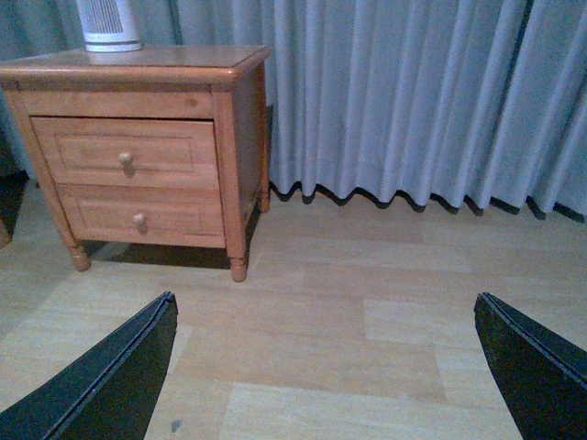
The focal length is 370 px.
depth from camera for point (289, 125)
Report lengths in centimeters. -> 104.1 cm
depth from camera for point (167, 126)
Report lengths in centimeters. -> 69.7 cm
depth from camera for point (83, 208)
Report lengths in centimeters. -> 79.0 cm
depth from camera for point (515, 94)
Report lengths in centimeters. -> 89.9 cm
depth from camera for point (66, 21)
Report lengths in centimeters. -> 94.6 cm
